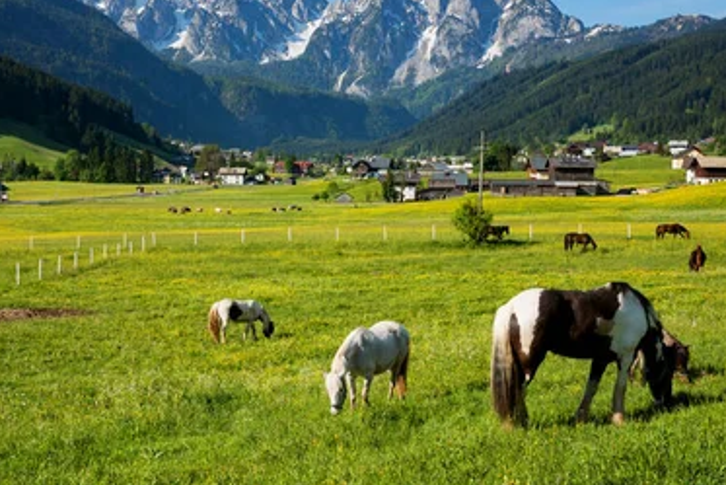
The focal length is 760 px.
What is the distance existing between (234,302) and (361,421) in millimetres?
14205

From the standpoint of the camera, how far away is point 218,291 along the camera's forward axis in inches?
1510

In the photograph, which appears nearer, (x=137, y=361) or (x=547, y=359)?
(x=547, y=359)

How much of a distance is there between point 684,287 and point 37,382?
26.4 m

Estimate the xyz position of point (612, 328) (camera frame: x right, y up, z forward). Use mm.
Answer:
(4034, -1383, 12681)

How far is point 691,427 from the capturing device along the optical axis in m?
10.6

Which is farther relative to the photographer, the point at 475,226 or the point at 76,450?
the point at 475,226

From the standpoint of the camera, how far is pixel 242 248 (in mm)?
62206

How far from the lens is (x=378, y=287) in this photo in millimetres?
37818

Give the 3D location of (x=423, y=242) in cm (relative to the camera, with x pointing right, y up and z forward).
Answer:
(485, 2, 6211)

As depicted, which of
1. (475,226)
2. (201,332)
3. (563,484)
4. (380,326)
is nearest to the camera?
(563,484)

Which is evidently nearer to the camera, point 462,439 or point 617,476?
point 617,476

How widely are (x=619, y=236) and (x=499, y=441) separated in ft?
191

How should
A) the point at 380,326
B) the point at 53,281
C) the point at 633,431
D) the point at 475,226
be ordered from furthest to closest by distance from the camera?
the point at 475,226 > the point at 53,281 > the point at 380,326 > the point at 633,431

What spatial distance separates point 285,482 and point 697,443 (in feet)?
17.0

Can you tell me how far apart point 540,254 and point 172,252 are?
2769 cm

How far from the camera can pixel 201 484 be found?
10839 millimetres

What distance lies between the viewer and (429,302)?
32.4 m

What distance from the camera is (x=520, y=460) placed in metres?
9.62

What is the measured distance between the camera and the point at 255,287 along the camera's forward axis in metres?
39.6

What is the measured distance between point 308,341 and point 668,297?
1483 cm

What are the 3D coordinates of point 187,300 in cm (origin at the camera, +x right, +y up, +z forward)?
(-817, -272, 3504)

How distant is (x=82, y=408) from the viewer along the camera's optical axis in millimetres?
16628
